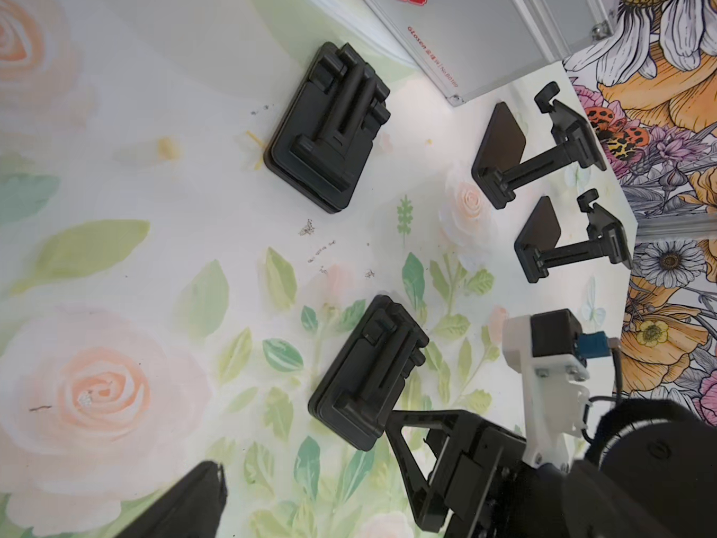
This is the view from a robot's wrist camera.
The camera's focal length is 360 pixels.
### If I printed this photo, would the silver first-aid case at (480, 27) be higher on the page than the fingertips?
Yes.

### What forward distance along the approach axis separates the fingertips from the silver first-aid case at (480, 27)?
About 30.3 cm.

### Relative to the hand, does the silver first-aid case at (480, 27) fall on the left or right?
Right.

